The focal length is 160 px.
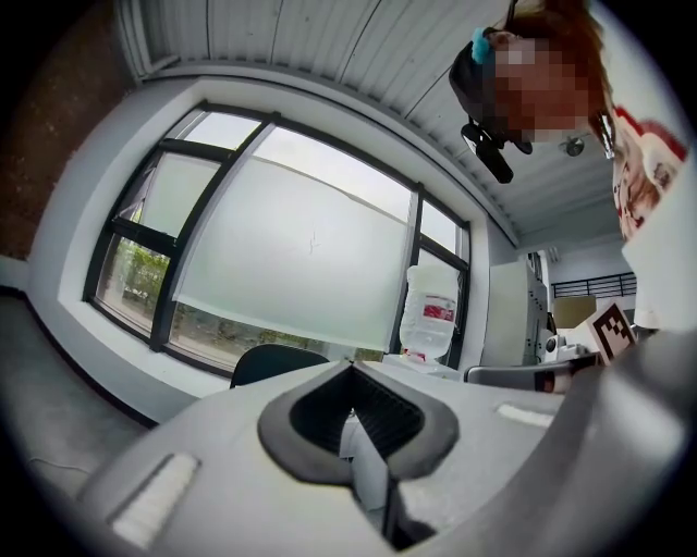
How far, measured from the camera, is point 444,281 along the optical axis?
0.693m

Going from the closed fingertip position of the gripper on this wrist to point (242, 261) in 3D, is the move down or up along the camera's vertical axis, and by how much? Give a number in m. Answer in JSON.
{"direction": "up", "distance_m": 0.180}

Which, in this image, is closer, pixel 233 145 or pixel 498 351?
pixel 233 145

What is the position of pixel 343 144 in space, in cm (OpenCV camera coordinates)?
(-7.0, -132.8, 131.8)

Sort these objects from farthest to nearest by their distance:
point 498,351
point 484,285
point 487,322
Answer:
1. point 484,285
2. point 487,322
3. point 498,351

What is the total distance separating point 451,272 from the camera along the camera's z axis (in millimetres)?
709

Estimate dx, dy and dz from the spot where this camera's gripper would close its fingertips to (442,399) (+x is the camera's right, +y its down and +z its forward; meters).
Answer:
(0.033, 0.000, -0.051)

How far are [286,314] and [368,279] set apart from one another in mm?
661

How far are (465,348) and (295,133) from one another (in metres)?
2.769

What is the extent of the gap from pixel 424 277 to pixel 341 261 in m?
0.655

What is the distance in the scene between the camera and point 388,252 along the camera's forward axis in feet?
4.540

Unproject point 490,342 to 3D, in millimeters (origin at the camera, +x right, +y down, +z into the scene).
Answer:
(1350, 594, 1251)

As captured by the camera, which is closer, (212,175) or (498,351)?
(212,175)

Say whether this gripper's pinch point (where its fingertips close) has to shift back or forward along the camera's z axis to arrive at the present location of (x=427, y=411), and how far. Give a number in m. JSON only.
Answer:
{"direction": "back", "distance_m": 0.055}

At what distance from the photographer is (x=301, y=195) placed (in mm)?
1155

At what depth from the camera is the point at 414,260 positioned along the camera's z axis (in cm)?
137.3

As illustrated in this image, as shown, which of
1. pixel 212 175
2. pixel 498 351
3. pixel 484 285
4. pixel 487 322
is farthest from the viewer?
pixel 484 285

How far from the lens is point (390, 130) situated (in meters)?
1.166

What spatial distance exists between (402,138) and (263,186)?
1.309 meters

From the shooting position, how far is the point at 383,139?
1.198 m

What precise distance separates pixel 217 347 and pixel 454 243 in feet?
8.427

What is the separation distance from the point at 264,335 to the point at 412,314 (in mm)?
913

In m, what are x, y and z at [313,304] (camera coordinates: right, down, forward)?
(-0.259, 0.160, 1.104)

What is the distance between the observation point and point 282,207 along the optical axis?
3.593 ft

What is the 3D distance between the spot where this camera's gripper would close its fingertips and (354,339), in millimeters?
1144

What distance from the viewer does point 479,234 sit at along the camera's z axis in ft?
5.477

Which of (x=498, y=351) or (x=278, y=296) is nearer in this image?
(x=278, y=296)
